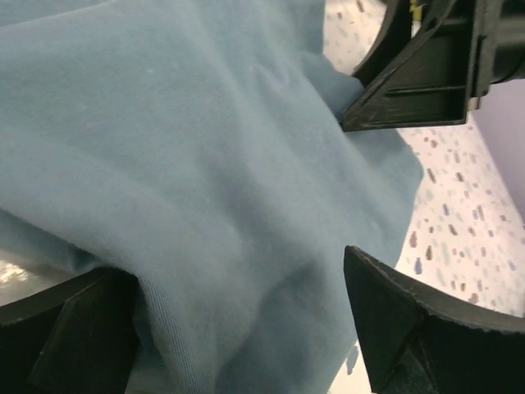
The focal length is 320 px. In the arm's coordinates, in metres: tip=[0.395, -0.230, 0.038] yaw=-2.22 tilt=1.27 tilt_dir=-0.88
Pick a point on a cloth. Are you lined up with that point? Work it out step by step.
Cloth: at (175, 151)
Going straight down, the gripper lands at: (239, 255)
Offset right in the image ≈ -0.036 m
Offset up in the image ≈ 0.046 m
Image right, in the arm's axes = (cos(yaw), sin(yaw)) = (cos(-2.22), sin(-2.22)) = (-0.605, -0.797)
Image up, in the arm's axes = (-sin(yaw), cos(yaw)) = (0.797, -0.605)
Move = offset right · image right + offset up · image up = -0.036 · (-0.605, -0.797) + 0.046 · (0.797, -0.605) = (0.058, 0.001) m
Goal = tip + move = (0.395, -0.230) + (0.058, 0.001) = (0.453, -0.229) m
Length of the move = √(0.058² + 0.001²) = 0.058 m
Lined up (within 0.02 m)? 0.058 ≥ 0.02, so no
